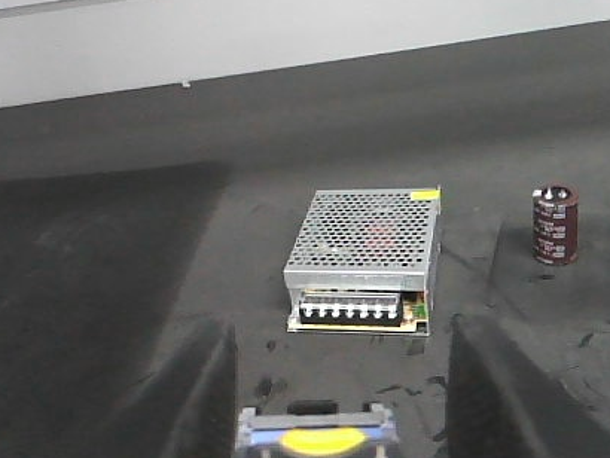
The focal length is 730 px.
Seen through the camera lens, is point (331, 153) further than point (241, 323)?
Yes

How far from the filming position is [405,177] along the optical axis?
655mm

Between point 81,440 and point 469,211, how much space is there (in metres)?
0.329

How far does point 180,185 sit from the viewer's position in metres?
0.709

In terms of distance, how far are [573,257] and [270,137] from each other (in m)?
0.358

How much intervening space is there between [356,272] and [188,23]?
1.768 ft

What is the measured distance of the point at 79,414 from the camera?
47.3cm

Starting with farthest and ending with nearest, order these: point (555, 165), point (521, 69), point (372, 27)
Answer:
point (372, 27) → point (521, 69) → point (555, 165)

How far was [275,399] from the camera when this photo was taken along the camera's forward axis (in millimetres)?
453

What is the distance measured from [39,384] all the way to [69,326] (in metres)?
0.057

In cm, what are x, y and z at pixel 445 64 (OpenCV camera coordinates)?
(16.9, -19.7, 86.8)

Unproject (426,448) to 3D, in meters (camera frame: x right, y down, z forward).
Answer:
(0.066, 0.119, 0.405)

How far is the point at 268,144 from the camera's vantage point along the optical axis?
29.70 inches

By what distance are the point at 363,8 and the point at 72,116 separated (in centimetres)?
37.7

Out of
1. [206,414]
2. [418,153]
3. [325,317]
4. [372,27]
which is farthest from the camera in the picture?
[372,27]

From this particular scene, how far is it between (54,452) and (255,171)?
33.4 centimetres

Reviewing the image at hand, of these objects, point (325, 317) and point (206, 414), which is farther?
point (325, 317)

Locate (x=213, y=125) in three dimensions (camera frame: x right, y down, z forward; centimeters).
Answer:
(-10.1, -11.4, 81.5)

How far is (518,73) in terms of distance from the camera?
2.670 feet

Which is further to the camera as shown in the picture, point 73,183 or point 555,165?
point 73,183

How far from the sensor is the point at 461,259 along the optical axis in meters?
0.539

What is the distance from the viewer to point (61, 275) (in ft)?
1.994

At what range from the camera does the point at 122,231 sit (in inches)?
25.74
